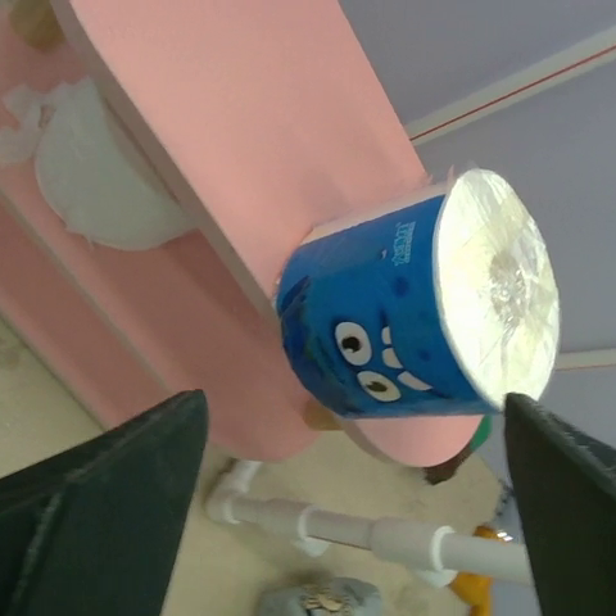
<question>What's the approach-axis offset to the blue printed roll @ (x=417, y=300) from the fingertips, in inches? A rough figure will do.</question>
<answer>about 3 in</answer>
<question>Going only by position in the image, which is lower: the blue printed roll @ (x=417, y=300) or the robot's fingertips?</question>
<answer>the robot's fingertips</answer>
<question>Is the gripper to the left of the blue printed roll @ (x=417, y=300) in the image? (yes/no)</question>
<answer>yes</answer>
